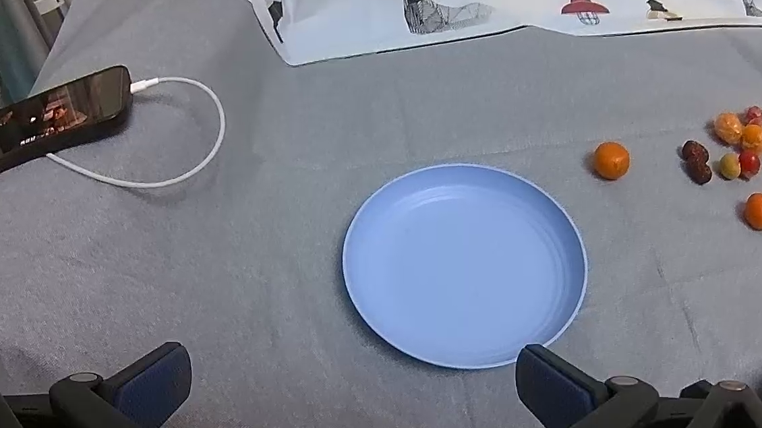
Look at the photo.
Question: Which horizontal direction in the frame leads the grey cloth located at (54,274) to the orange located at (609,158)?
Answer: right

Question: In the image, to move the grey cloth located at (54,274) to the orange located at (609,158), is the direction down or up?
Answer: up

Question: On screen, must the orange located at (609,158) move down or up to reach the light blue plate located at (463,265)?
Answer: down

